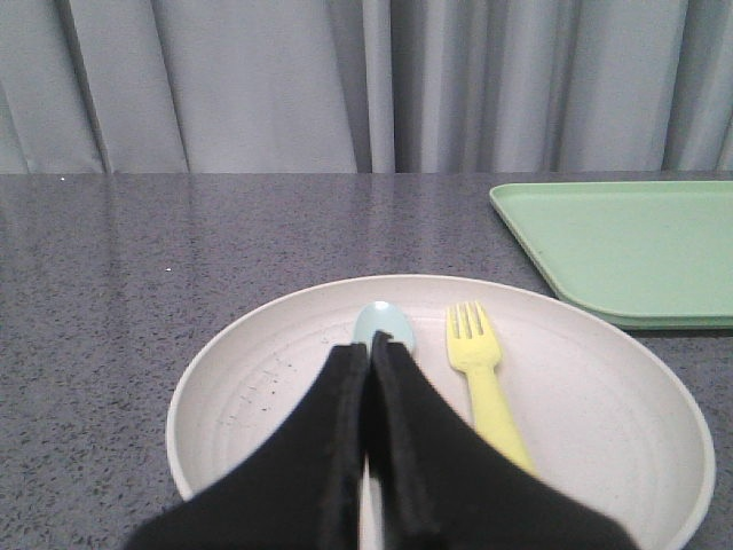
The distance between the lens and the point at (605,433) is 235 mm.
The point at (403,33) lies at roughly 616 mm from the camera.
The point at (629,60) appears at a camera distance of 613 mm.
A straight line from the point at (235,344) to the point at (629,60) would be 551 mm long.
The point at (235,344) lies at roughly 262 mm from the camera.
